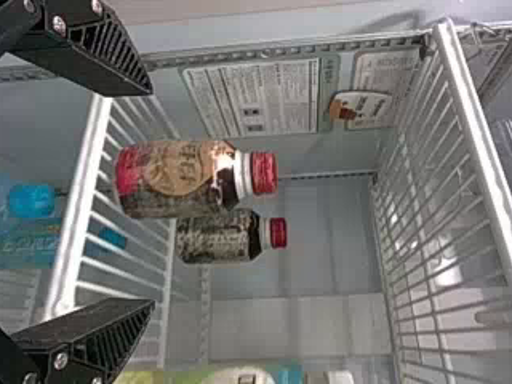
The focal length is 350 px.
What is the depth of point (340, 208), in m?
0.585
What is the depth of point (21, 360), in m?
0.086
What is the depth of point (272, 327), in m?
0.511
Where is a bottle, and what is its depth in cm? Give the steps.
Location: (183, 180)
Opposite edges: (115, 180), (275, 176)
Apparent size = sqrt((275 - 115)^2 + (180 - 176)^2) = 160 px
True size ≈ 12.6 cm
Depth = focal length * true size / apparent size = 350 * 12.6 / 160 = 27.6 cm
